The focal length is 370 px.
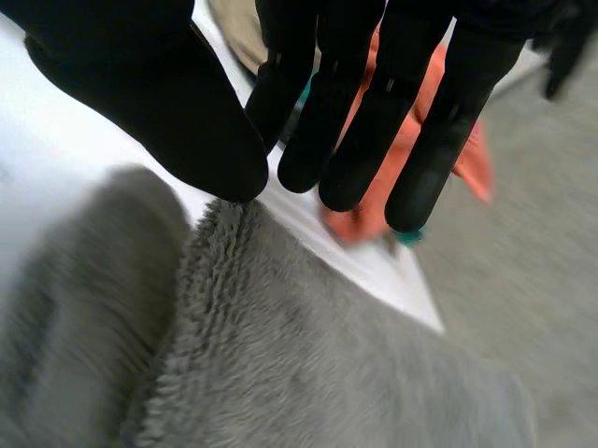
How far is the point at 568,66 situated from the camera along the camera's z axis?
20.4 centimetres

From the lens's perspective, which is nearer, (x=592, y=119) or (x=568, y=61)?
(x=568, y=61)

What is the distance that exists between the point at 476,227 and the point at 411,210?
0.660m

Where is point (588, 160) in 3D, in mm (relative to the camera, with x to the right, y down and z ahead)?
(511, -107, 636)

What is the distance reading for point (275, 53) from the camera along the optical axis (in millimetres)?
135

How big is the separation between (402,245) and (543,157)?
31.2 cm

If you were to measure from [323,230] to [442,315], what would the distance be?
0.389 metres

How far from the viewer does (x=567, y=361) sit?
21.04 inches

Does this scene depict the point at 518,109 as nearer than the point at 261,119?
No

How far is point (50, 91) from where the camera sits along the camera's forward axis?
215mm

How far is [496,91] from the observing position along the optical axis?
814 mm

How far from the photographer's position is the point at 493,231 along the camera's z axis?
687 mm

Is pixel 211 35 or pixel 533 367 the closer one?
pixel 211 35

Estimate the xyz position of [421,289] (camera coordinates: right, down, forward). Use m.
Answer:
(0.230, 0.126, 0.670)

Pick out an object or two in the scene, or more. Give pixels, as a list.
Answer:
- grey towel [308, 355]

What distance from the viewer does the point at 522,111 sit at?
75.7 centimetres

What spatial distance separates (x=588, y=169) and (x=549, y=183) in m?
0.059

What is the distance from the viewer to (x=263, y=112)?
0.140m
